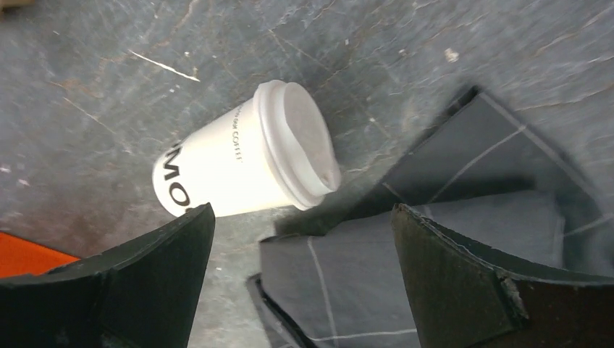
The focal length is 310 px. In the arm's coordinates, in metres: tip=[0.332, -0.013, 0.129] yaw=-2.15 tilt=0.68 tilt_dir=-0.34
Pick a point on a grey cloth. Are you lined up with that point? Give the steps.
Grey cloth: pixel (346, 306)
Going straight down, the gripper lands at: (315, 187)
Gap right in the image ≈ 0.020 m
Gap up in the image ≈ -0.100 m
Image right, in the arm's axes = (cos(yaw), sin(yaw)) = (cos(-2.15), sin(-2.15)) = (-0.547, -0.837)
Image up, in the arm's axes = (-sin(yaw), cos(yaw)) = (0.837, -0.547)
Move = gap right × image right + gap up × image up = 0.020 × (-0.547, -0.837) + (-0.100) × (0.837, -0.547) = (-0.095, 0.038) m
New position = tip + move = (0.332, -0.013) + (-0.095, 0.038) = (0.237, 0.025) m
Length of the move = √((-0.095)² + 0.038²) = 0.102 m
Lined up (within 0.02 m)? 0.102 ≥ 0.02, so no
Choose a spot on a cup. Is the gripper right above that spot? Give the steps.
Cup: pixel (254, 163)
Going straight down, the gripper lands at: (315, 187)
Gap right in the image ≈ -0.034 m
Gap up in the image ≈ 0.016 m
Image right, in the arm's axes = (cos(yaw), sin(yaw)) = (cos(-2.15), sin(-2.15)) = (-0.547, -0.837)
Image up, in the arm's axes = (-sin(yaw), cos(yaw)) = (0.837, -0.547)
Move = gap right × image right + gap up × image up = -0.034 × (-0.547, -0.837) + 0.016 × (0.837, -0.547) = (0.032, 0.020) m
New position = tip + move = (0.332, -0.013) + (0.032, 0.020) = (0.364, 0.007) m
Length of the move = √(0.032² + 0.020²) = 0.038 m
Lined up (within 0.02 m)? 0.038 ≥ 0.02, so no
